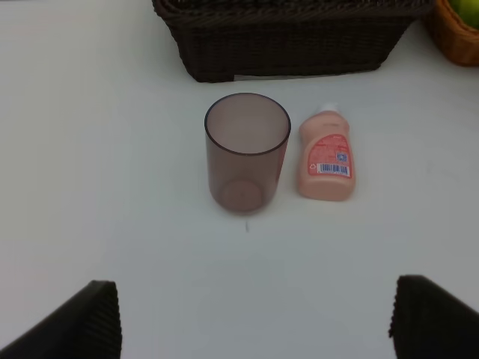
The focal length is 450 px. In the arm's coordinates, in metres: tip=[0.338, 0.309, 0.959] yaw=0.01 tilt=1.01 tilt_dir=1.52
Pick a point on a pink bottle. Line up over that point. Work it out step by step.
Pink bottle: at (325, 157)
Going straight down, the gripper lands: below the picture
Offset right in the picture: about 0.097 m
Offset up in the picture: about 0.215 m
Picture right, in the arm's axes = (cos(yaw), sin(yaw)) = (cos(0.01), sin(0.01)) = (1.000, 0.010)
Picture up, in the arm's axes = (-sin(yaw), cos(yaw)) = (-0.010, 1.000)
Move = offset right * picture right + offset up * picture up = 0.097 * (1.000, 0.010) + 0.215 * (-0.010, 1.000) = (0.095, 0.216) m
Goal = tip + move = (0.338, 0.309) + (0.095, 0.216) = (0.433, 0.525) m
Distance to move = sqrt(0.095^2 + 0.216^2) = 0.236 m
Lined up to begin with (within 0.02 m)? 0.236 >= 0.02, so no
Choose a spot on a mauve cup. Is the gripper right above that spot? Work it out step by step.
Mauve cup: at (247, 153)
Going straight down, the gripper lands: below the picture
Offset right in the picture: about 0.015 m
Offset up in the picture: about 0.165 m
Picture right, in the arm's axes = (cos(yaw), sin(yaw)) = (cos(0.01), sin(0.01)) = (1.000, 0.010)
Picture up, in the arm's axes = (-sin(yaw), cos(yaw)) = (-0.010, 1.000)
Move = offset right * picture right + offset up * picture up = 0.015 * (1.000, 0.010) + 0.165 * (-0.010, 1.000) = (0.013, 0.165) m
Goal = tip + move = (0.338, 0.309) + (0.013, 0.165) = (0.351, 0.474) m
Distance to move = sqrt(0.013^2 + 0.165^2) = 0.166 m
Lined up (within 0.02 m)? 0.166 >= 0.02, so no
